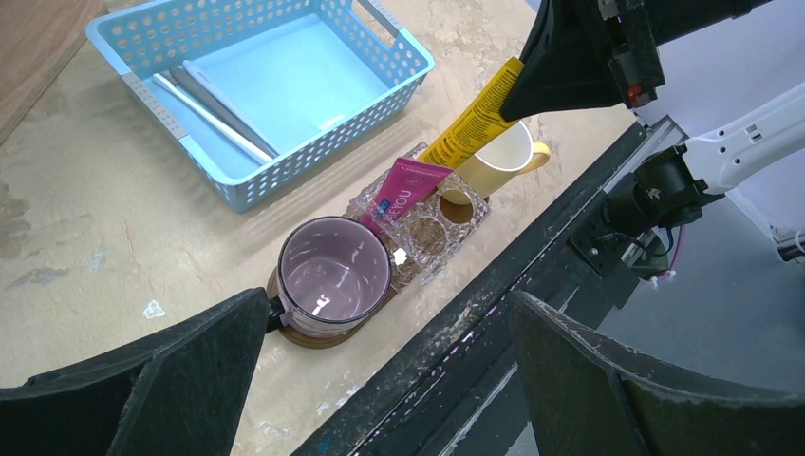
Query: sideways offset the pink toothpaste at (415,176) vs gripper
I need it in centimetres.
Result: Right 1.3 centimetres.
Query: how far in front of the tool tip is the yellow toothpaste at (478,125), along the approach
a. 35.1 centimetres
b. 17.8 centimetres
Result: b
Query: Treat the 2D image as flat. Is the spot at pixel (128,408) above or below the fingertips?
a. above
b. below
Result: b
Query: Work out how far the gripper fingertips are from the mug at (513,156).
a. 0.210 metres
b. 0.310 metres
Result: b
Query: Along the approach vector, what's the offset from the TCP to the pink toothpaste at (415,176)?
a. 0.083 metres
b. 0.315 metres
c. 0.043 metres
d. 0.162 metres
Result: d
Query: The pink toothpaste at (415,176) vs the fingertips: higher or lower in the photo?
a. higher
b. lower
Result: a
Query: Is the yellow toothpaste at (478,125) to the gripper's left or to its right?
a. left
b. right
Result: b
